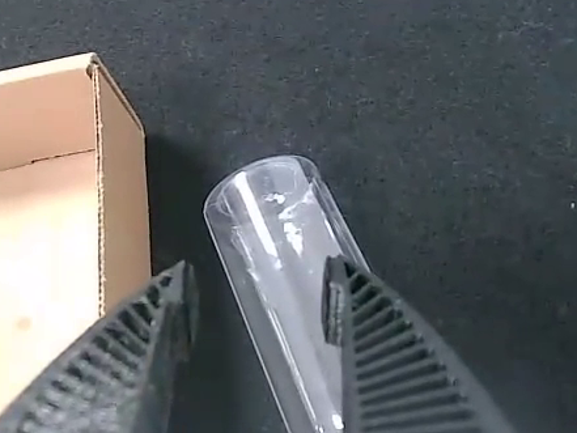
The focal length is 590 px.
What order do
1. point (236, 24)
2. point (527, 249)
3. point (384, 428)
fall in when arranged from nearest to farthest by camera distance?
1. point (384, 428)
2. point (527, 249)
3. point (236, 24)

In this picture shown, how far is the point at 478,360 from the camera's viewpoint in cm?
19.0

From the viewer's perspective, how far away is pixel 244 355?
0.203m

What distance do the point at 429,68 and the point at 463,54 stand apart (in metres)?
0.014

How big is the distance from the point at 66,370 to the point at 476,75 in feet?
0.623

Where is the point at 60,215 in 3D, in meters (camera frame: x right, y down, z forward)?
(-0.092, -0.001, 0.236)

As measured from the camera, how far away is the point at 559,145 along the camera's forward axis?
21.4cm

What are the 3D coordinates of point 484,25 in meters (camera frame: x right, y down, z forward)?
(0.078, -0.076, 0.240)

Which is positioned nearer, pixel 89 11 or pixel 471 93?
pixel 471 93

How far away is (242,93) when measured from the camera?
0.247 m

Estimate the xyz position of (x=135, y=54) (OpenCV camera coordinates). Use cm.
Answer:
(-7.0, -7.5, 26.8)

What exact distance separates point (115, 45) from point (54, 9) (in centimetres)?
4.6

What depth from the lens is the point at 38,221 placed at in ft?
0.776

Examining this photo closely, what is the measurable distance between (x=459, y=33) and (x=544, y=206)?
8.0cm

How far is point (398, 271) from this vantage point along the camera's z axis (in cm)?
20.6

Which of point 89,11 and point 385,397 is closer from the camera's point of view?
point 385,397

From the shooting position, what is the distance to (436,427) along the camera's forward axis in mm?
91

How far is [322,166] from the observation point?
22.6cm

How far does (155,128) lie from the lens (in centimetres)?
24.9

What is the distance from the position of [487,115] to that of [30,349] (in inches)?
7.46

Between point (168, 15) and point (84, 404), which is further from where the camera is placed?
point (168, 15)

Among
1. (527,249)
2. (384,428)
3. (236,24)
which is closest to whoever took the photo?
(384,428)

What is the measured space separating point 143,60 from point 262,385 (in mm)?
155
